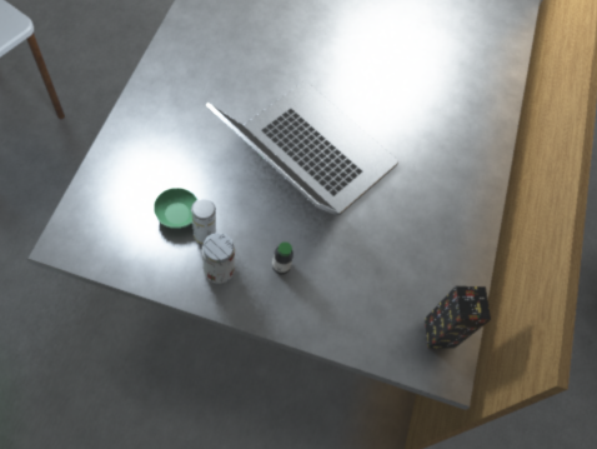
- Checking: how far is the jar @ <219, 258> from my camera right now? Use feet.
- ~4.1 feet
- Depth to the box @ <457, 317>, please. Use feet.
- ~3.9 feet
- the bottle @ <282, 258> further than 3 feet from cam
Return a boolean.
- true
